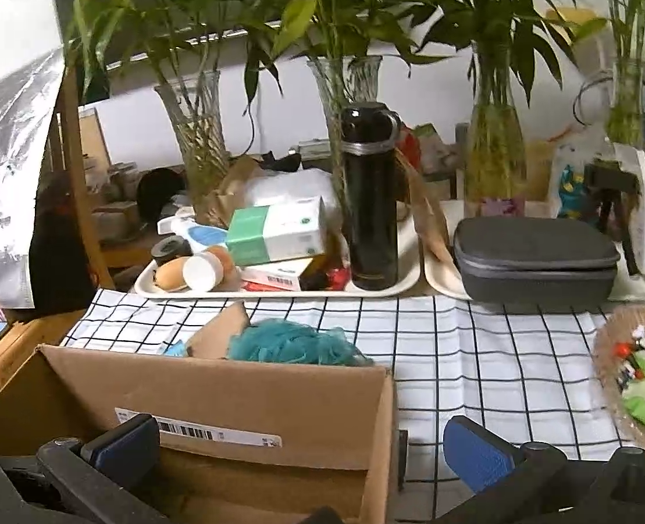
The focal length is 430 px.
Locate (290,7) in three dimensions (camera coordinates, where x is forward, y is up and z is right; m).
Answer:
(0.478, 0.320, -0.036)

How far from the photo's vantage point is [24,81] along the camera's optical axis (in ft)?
2.401

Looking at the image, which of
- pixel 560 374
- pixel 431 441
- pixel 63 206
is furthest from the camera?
pixel 63 206

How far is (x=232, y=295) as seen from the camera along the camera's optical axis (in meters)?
0.594

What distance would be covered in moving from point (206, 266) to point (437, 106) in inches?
31.54

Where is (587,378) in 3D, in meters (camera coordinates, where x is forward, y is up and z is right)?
(0.393, -0.116, 0.285)

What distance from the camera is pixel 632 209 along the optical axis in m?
0.521

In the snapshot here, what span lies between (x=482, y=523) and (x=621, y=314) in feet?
1.694

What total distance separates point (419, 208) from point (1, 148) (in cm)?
81.3

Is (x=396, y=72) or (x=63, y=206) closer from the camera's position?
(x=63, y=206)

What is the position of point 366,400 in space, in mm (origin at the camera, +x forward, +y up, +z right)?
(229, -75, 25)

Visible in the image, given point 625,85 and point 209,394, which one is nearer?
point 209,394

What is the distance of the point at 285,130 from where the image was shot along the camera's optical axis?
1.231 meters

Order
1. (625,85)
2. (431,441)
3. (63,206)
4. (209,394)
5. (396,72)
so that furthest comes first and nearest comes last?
(396,72) → (63,206) → (625,85) → (431,441) → (209,394)

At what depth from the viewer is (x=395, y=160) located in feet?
1.684

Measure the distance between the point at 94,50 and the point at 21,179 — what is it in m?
0.305

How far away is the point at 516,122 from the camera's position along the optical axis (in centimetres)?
60.8

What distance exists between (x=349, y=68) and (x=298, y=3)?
0.126 meters

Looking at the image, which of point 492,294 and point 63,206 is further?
point 63,206

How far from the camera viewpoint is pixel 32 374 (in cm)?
26.2

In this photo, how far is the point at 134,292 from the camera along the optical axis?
66.5cm

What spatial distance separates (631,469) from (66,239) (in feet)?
3.093

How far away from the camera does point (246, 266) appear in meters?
0.616
